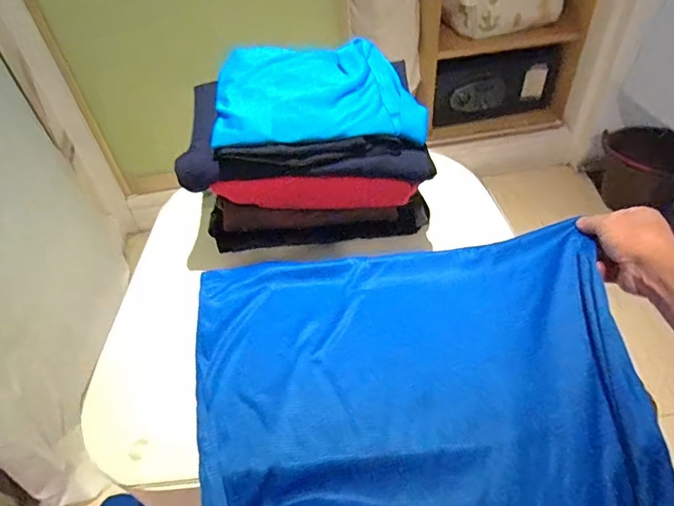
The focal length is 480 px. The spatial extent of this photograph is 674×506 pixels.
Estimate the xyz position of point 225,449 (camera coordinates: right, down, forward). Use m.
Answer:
(-0.119, 0.210, 0.509)

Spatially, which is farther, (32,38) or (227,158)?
(32,38)

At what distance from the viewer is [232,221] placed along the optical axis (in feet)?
2.183

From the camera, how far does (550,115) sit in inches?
65.25

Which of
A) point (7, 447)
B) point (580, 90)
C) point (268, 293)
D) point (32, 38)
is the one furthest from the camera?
point (580, 90)

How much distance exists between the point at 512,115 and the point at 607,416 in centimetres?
144.6

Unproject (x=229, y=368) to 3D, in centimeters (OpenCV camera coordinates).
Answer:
(-12.9, 13.8, 57.3)

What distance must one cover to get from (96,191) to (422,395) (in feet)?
3.989

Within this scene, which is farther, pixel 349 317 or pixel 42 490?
pixel 42 490

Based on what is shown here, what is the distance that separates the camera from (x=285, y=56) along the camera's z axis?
67.2cm

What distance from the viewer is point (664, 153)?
1397mm

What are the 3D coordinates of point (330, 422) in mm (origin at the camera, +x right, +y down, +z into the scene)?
(-7, 184, 522)

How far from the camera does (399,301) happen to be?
24.67 inches

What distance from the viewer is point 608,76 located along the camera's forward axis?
1459mm

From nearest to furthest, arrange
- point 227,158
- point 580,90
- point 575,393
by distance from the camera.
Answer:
point 575,393, point 227,158, point 580,90

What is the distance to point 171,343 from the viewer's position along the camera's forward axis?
0.601 m

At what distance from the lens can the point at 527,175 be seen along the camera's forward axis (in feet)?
5.800

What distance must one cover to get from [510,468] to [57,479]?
95.9 cm

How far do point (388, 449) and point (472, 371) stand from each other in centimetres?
12.8

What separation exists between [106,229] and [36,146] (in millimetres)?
327

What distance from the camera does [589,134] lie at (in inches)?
62.33

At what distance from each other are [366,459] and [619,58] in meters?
1.453

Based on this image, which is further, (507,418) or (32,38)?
(32,38)
